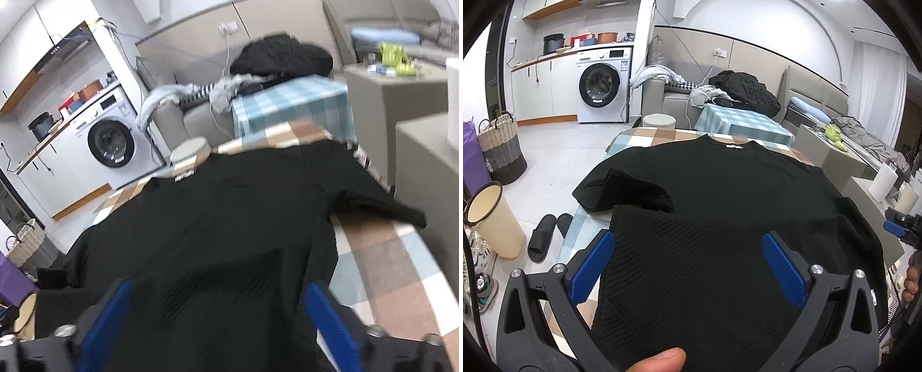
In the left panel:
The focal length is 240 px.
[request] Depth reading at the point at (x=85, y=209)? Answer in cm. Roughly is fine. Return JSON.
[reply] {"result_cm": 280}
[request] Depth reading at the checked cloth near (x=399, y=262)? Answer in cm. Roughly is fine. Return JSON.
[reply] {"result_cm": 22}
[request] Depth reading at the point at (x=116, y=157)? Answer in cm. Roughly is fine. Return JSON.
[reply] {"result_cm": 247}
